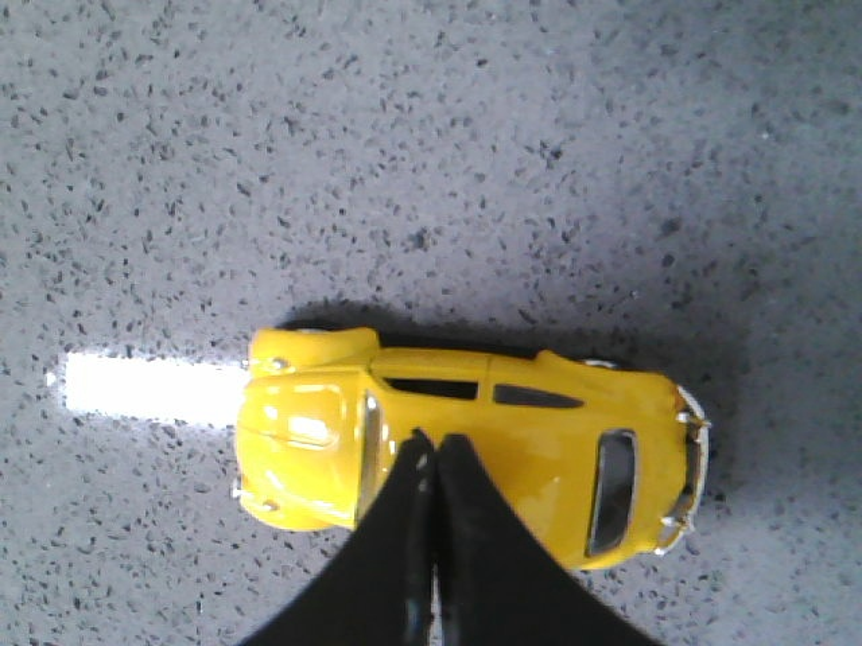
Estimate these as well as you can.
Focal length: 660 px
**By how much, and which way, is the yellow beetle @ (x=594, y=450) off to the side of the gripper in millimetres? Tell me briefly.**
Close to 31 millimeters right.

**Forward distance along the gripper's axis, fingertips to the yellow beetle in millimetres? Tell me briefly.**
Something like 15 millimeters.

